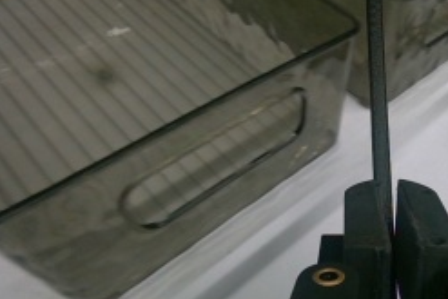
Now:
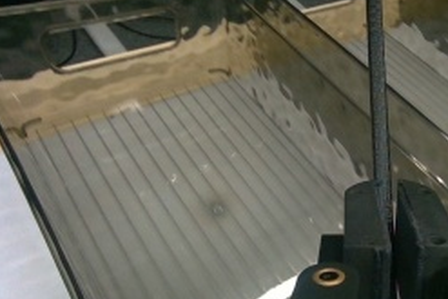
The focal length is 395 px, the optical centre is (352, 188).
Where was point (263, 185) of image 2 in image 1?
[157, 52]
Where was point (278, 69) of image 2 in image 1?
out of view
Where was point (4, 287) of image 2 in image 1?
out of view
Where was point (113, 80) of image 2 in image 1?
out of view
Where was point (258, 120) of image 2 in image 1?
out of view
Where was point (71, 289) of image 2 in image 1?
out of view
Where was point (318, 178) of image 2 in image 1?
[216, 43]
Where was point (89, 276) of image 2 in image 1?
out of view
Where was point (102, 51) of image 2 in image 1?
out of view
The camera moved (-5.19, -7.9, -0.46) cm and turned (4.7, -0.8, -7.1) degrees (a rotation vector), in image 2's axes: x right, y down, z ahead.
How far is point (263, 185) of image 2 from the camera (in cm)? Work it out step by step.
Same point in image 1: (157, 52)
Lens distortion: small
Corrected for the turn = (157, 52) rotated by (-4.7, 0.8, 7.1) degrees = (185, 66)
Shift in y = 66 - 185 = -119 px
Pixels from centre = 66 - 188 = -122 px
Depth = (focal length * move down - pixels from centre * move ahead) / shift = (395 * (-7.9) - (-122) * (-0.46)) / (-119) = (-3120.5 - 56.12) / (-119) = -3176.62 / (-119) = 26.7 cm
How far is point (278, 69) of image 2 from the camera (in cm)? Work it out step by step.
Same point in image 1: out of view, so can't triangulate
Depth by eye: about 27.1 cm
